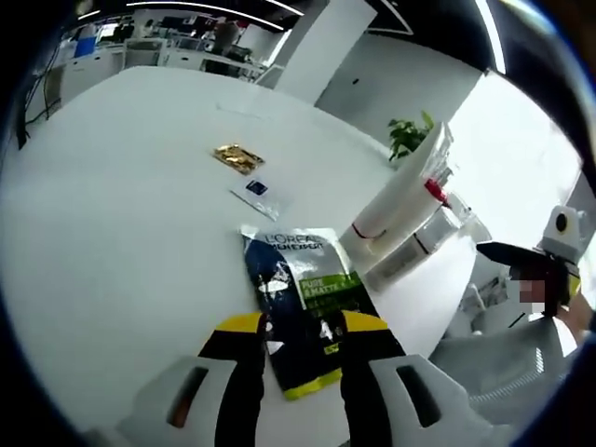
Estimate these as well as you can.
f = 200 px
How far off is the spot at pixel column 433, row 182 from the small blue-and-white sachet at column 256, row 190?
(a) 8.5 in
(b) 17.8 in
(a) 8.5 in
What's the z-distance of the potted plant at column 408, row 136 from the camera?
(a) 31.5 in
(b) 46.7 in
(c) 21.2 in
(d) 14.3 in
(a) 31.5 in
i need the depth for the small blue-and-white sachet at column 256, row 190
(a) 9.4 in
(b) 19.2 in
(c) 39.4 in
(a) 9.4 in
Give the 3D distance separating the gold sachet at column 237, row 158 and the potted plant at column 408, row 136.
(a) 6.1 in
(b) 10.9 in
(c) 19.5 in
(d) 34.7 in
(d) 34.7 in
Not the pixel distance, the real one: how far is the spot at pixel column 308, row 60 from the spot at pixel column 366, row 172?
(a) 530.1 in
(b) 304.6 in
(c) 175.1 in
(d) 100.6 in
(d) 100.6 in
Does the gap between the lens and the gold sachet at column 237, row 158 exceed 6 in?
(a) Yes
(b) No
(a) Yes
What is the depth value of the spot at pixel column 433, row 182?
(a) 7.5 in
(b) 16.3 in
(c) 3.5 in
(a) 7.5 in
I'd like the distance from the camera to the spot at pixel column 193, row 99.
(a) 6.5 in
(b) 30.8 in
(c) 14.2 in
(c) 14.2 in
